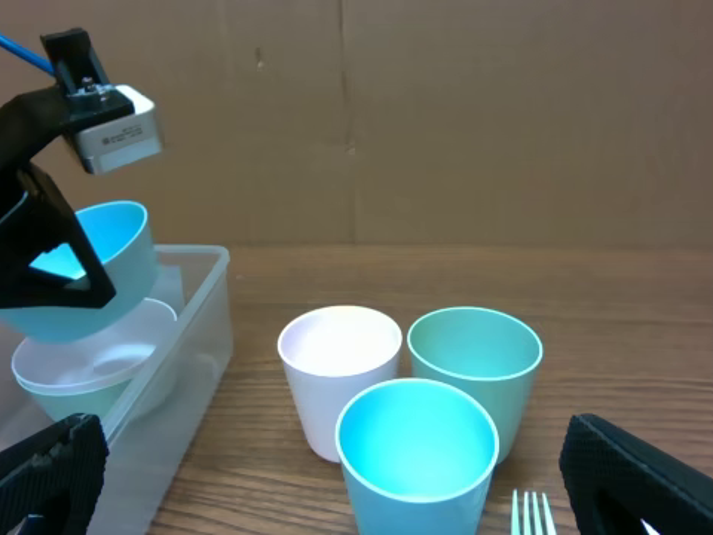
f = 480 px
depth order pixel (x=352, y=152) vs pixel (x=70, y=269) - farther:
pixel (x=352, y=152)
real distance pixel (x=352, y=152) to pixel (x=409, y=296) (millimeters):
195
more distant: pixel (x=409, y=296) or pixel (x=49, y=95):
pixel (x=409, y=296)
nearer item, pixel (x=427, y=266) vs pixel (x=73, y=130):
pixel (x=73, y=130)
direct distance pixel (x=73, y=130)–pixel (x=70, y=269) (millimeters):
91
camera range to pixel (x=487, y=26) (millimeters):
509
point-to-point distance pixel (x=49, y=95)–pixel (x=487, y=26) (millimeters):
436
